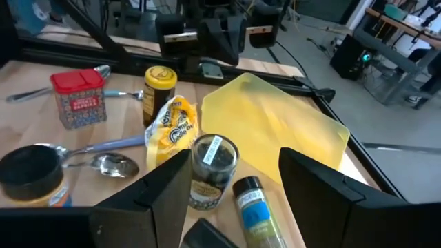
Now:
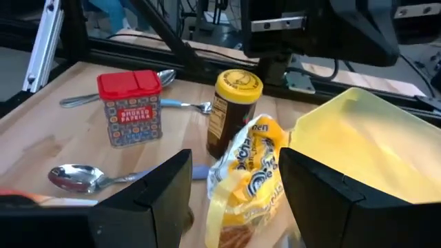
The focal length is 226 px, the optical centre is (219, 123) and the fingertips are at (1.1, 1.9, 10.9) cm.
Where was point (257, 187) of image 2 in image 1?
[175, 138]
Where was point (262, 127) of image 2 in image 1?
[177, 103]
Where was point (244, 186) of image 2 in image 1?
[167, 136]
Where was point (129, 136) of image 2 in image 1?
[81, 120]
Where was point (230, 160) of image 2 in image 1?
[157, 124]
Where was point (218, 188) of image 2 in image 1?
[151, 139]
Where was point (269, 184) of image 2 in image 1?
[185, 138]
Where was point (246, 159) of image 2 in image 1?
[167, 123]
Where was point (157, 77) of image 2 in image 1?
[99, 74]
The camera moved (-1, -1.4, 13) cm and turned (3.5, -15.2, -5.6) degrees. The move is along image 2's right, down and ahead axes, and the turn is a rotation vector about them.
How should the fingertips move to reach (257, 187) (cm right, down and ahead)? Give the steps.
Same point in image 1: (175, 138)
Lens distortion: small
Corrected for the turn = (175, 138) rotated by (-3.5, 15.2, 5.6) degrees = (233, 150)
Parallax in y = 150 - 187 = -37 px
Pixels from centre = 150 - 123 = 27 px
Depth = (focal length * move down - pixels from centre * move ahead) / parallax = (226 * (-1.4) - 27 * 13) / (-37) = (-316.4 - 351) / (-37) = -667.4 / (-37) = 18.0 cm
Right of the camera = (x - centre x) * depth / focal length = (257 - 219) * 18.0 / 226 = 3.0 cm
Down from the camera = (y - centre y) * depth / focal length = (187 - 123) * 18.0 / 226 = 5.1 cm
Offset = (right, down, depth) - fingertips = (3.0, 5.1, 18.0) - (1.1, 1.9, 10.9) = (1.9, 3.2, 7.1) cm
Would the fingertips close on that exact spot? no
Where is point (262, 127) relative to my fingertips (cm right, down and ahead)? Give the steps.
Same point in image 1: (177, 103)
Lens distortion: small
Corrected for the turn = (177, 103) rotated by (-3.5, 15.2, 5.6) degrees = (239, 116)
Parallax in x = 239 - 262 = -23 px
Pixels from centre = 239 - 219 = 20 px
Depth = (focal length * move right - pixels from centre * move ahead) / parallax = (226 * (-1) - 20 * 13) / (-23) = (-226 - 260) / (-23) = -486 / (-23) = 21.1 cm
Right of the camera = (x - centre x) * depth / focal length = (262 - 219) * 21.1 / 226 = 4.0 cm
Down from the camera = (y - centre y) * depth / focal length = (127 - 123) * 21.1 / 226 = 0.4 cm
Offset = (right, down, depth) - fingertips = (4.0, 0.4, 21.1) - (1.1, 1.9, 10.9) = (2.9, -1.5, 10.2) cm
Would the fingertips close on that exact spot? no
